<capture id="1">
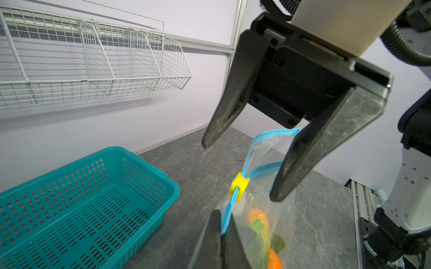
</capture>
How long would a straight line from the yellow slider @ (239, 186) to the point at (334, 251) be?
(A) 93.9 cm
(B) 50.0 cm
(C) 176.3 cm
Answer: B
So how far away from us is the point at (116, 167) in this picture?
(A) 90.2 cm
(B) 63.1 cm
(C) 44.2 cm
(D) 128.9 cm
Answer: C
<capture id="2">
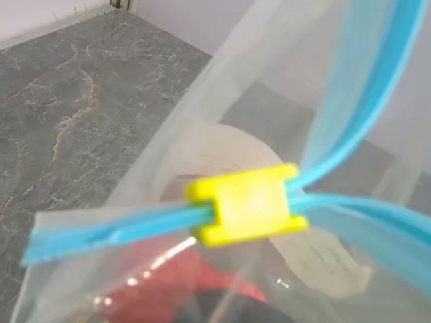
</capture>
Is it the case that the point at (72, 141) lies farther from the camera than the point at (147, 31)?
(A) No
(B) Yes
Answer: A
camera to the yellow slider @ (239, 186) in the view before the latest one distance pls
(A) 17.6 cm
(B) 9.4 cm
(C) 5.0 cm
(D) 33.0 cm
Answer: B
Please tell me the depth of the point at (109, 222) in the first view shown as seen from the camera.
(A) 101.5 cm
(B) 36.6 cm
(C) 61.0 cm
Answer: B
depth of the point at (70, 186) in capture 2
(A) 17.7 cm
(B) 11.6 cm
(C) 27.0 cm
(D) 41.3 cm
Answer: D
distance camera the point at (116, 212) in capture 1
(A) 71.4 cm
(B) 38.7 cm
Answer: B
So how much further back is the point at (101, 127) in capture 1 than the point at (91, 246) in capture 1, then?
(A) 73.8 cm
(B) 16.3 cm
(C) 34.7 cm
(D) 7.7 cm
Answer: B
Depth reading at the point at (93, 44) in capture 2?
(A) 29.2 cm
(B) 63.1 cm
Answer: B
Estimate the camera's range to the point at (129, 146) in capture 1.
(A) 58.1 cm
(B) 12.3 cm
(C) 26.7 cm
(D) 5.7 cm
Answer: A
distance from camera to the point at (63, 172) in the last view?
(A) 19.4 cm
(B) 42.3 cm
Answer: B
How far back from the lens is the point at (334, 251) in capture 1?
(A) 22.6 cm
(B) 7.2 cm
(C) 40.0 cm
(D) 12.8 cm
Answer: C
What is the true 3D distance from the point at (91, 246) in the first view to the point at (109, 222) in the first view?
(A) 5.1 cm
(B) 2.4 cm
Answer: A
